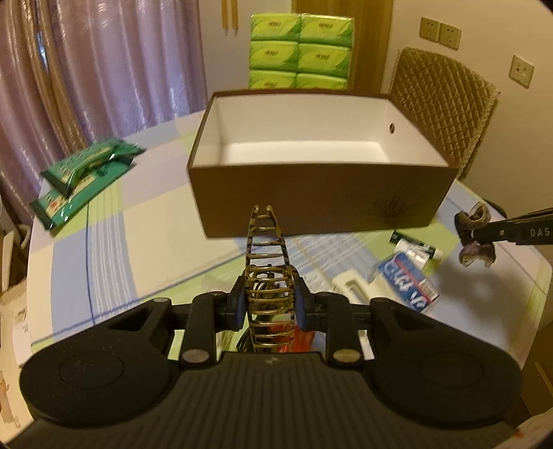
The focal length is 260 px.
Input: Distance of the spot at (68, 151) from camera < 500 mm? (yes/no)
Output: no
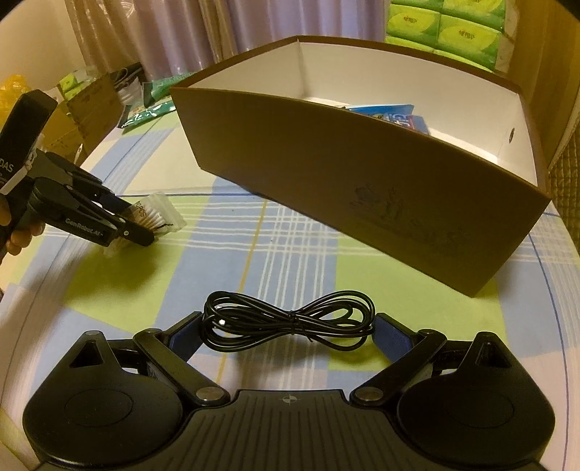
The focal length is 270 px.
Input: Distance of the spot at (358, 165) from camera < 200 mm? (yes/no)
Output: yes
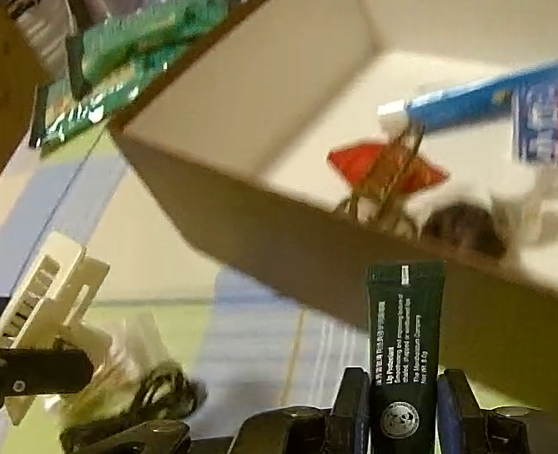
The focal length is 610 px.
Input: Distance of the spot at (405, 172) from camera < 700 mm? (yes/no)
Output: yes
